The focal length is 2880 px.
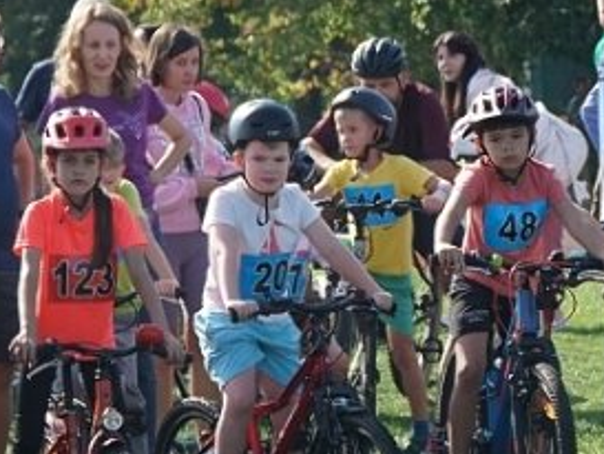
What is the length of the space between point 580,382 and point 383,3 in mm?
26167

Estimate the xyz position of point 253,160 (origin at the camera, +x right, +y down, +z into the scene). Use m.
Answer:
(-0.17, -0.24, 10.30)

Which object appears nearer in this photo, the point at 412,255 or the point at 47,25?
the point at 412,255

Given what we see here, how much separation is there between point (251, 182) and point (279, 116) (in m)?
0.26

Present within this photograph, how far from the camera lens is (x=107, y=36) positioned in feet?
38.4

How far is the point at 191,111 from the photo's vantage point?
1318cm

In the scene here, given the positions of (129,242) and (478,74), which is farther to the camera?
(478,74)

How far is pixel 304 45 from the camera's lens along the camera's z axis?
45.6 meters

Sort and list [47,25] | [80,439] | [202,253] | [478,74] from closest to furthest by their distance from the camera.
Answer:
[80,439]
[202,253]
[478,74]
[47,25]

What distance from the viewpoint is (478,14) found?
1465 inches

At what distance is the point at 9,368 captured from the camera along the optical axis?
1102cm

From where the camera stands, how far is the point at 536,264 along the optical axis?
10131 mm

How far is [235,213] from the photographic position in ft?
33.8

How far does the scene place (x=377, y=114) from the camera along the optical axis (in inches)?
492

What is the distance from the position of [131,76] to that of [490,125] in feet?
6.65

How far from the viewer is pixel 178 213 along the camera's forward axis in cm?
1260

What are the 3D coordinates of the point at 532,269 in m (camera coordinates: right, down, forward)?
(0.81, 0.15, 10.14)

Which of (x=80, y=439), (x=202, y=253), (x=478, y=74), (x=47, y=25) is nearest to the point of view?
(x=80, y=439)

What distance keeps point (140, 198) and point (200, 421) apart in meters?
1.65

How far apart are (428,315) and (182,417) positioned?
14.5ft

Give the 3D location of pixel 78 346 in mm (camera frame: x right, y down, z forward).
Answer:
(-753, 404, 9806)

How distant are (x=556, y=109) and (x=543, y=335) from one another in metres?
30.2

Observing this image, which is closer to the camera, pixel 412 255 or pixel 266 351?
pixel 266 351
